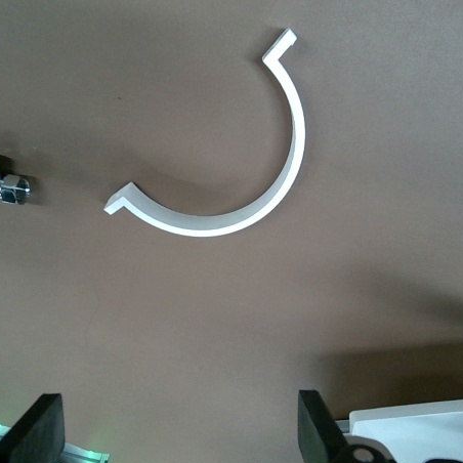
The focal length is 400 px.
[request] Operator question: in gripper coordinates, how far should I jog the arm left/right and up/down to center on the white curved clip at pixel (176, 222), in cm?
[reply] left: 1.7, up: 7.0
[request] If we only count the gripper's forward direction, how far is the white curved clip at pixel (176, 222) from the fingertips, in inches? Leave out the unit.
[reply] 7.3
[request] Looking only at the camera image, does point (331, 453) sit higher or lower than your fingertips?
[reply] lower
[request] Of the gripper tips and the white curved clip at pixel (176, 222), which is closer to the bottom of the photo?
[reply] the gripper tips
